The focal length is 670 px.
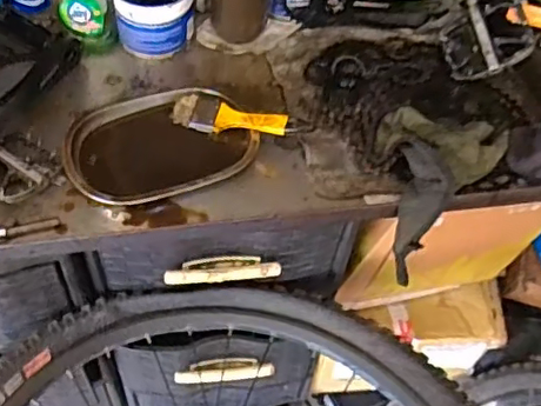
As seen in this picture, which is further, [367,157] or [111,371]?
[111,371]

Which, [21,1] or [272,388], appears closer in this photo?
[21,1]

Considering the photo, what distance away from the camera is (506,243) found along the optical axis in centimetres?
101.7

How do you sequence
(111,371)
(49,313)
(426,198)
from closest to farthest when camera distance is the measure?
1. (426,198)
2. (49,313)
3. (111,371)

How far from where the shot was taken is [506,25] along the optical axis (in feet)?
2.774

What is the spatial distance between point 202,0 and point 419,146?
362 millimetres

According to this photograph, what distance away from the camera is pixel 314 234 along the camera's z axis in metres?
0.820

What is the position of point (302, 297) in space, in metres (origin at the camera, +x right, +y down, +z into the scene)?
(0.039, 0.119, 0.856)

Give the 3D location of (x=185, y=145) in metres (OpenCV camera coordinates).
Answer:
(-0.153, -0.103, 1.181)

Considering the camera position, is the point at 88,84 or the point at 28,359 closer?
the point at 28,359

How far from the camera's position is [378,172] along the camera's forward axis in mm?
762

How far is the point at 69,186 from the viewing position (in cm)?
72.5

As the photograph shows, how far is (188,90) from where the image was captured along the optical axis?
0.795m

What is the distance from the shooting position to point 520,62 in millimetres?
846

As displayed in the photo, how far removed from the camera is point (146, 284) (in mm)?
835

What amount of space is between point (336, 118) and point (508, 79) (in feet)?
0.719

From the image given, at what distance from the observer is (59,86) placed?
0.829 meters

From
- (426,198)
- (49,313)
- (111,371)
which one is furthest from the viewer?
(111,371)

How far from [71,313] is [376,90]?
1.536ft

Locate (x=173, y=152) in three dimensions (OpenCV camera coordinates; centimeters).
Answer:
(-17.4, -9.0, 118.0)

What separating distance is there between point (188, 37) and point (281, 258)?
1.027ft

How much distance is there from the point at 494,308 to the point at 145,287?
25.90 inches

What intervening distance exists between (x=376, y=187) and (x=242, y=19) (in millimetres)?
284
